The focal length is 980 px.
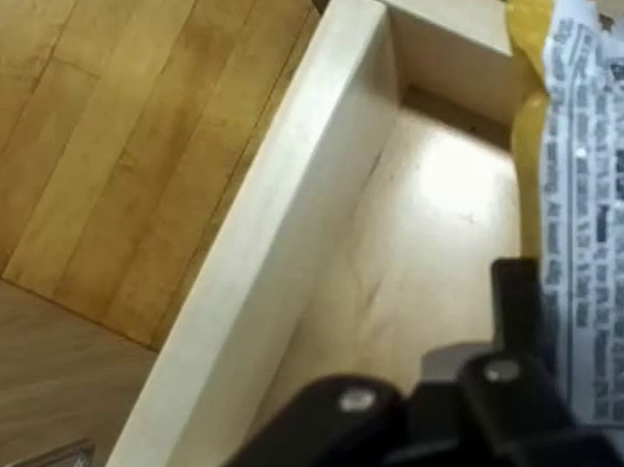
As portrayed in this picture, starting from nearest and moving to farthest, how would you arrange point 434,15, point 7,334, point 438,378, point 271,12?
1. point 438,378
2. point 434,15
3. point 7,334
4. point 271,12

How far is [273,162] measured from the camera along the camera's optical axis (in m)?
0.228

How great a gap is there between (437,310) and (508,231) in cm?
3.4

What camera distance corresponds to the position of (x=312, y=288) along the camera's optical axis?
0.309 metres

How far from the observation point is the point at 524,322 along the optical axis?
144mm

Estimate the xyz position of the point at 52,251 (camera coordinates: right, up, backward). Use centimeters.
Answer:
(-26.4, -1.8, -107.0)

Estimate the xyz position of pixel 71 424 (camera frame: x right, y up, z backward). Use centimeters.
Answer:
(-14.4, -11.7, -63.1)

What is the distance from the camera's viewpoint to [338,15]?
0.746 feet

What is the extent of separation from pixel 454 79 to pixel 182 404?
11.7 centimetres

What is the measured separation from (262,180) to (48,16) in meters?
0.928

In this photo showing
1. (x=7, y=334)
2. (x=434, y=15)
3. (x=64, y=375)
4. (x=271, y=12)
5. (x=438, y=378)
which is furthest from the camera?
(x=271, y=12)

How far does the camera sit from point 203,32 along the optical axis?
3.485 ft

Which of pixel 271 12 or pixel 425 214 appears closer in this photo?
pixel 425 214

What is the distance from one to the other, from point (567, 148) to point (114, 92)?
0.968 m

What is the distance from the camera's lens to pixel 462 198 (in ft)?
1.016

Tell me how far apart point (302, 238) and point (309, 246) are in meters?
0.013

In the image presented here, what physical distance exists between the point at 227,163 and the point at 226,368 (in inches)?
32.14

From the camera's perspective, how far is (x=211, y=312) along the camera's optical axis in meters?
0.228

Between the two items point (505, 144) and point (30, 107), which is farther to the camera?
point (30, 107)

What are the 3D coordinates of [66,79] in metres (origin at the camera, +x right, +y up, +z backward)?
(-0.255, 0.164, -1.082)

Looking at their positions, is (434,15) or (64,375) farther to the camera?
(64,375)

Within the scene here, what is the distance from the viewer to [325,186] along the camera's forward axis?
0.833 feet

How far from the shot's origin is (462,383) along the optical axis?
123 millimetres
